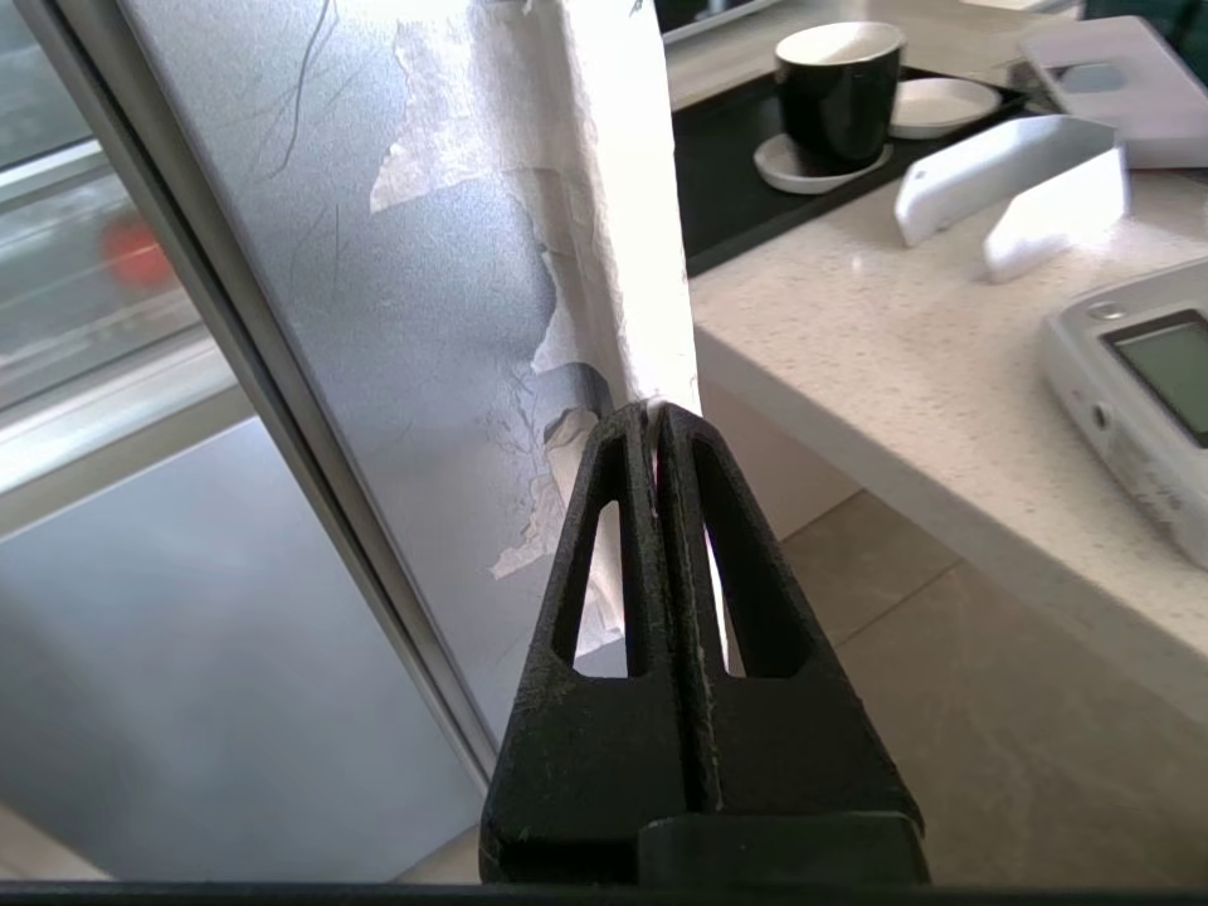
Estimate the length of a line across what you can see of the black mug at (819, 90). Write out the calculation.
Actual size ≈ 8.8 cm
Opposite edges: (776, 83), (892, 104)
Size in the image = sqrt((892 - 776)^2 + (104 - 83)^2) = 118 px
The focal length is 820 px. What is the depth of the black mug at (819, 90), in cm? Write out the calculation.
Distance from the camera = focal length * actual size / size in the image = 820 * 8.8 / 118 = 61.2 cm
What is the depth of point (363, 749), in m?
0.988
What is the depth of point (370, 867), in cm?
111.3
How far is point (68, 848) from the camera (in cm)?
85.7
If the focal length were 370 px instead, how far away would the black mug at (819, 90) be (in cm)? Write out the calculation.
Distance from the camera = focal length * actual size / size in the image = 370 * 8.8 / 118 = 27.6 cm
